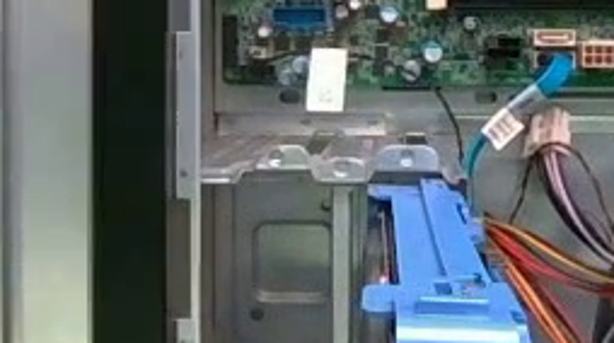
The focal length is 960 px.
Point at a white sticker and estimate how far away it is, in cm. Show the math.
Position in the image: (325, 66)
Endpoints: (324, 112), (328, 50)
Size in the image = sqrt((328 - 324)^2 + (112 - 50)^2) = 62 px
Physical size ≈ 2.3 cm
Distance from the camera = focal length * physical size / size in the image = 960 * 2.3 / 62 = 35.6 cm
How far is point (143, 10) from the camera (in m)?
0.247
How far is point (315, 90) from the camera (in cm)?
34.2
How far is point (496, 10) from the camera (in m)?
0.397
